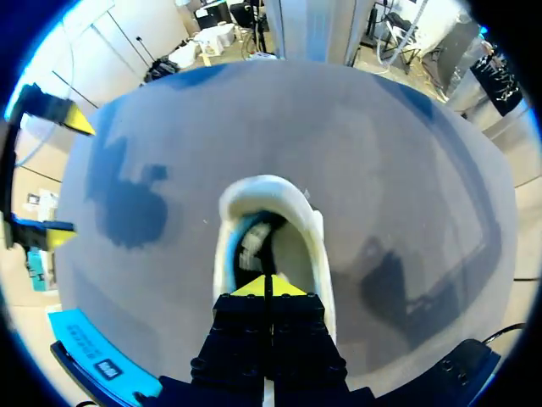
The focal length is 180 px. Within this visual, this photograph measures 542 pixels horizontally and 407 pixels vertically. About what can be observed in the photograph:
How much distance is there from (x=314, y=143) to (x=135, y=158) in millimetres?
298

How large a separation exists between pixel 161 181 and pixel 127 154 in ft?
0.431

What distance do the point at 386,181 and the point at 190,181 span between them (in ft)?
0.842

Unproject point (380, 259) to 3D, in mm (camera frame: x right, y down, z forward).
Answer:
(132, 62, 177)

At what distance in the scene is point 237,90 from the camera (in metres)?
0.244

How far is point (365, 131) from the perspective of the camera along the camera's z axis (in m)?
0.207

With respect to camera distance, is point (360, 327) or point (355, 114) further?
point (355, 114)

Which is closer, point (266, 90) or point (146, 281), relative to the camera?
point (146, 281)

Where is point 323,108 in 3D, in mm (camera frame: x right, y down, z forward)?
(78, -142, 220)

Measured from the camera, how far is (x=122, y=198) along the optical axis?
23.6cm

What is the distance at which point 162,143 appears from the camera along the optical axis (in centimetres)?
24.3

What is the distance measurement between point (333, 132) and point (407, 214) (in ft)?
0.482

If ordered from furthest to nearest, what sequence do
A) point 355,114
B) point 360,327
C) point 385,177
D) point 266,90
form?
point 266,90, point 355,114, point 385,177, point 360,327

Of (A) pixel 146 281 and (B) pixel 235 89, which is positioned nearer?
(A) pixel 146 281

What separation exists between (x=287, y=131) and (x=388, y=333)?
1.006 feet

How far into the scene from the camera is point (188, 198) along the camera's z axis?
0.218m

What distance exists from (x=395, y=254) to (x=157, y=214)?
323mm

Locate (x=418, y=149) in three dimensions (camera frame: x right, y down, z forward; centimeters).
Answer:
(23.0, -8.9, 19.4)

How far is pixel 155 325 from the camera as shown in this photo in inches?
7.53

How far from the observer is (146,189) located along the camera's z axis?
0.231m

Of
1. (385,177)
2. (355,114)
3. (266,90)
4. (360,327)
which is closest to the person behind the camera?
(360,327)

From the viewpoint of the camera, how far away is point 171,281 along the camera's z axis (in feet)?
0.659

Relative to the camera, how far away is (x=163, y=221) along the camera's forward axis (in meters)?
0.217
